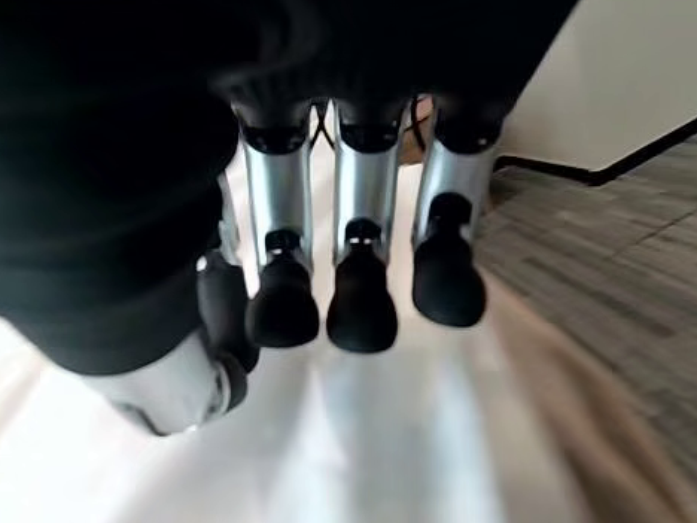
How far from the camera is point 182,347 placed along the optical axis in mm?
83

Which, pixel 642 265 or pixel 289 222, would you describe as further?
pixel 642 265

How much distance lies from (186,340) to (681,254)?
1296mm

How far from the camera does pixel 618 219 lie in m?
1.347

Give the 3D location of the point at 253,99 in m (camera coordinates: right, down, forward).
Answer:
(-0.018, -0.030, 0.091)

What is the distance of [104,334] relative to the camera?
2.65 inches

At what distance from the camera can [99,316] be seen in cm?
6.4

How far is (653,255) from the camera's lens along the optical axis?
3.820 ft

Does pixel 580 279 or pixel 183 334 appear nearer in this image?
pixel 183 334

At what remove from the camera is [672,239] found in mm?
1192

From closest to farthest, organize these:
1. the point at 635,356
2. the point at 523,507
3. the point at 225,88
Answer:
1. the point at 225,88
2. the point at 523,507
3. the point at 635,356

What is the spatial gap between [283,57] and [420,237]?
7.0cm

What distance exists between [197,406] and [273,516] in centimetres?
7.3

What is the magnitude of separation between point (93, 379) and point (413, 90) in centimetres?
7.3

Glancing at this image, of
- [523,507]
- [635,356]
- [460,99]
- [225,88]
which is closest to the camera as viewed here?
[225,88]

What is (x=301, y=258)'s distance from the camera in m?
0.130

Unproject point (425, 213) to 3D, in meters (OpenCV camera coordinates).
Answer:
(0.020, -0.012, 0.130)

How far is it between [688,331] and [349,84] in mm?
1081

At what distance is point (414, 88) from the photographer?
3.32 inches

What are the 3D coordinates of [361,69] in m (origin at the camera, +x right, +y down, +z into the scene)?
(0.002, -0.030, 0.079)

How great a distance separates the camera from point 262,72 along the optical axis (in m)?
0.070
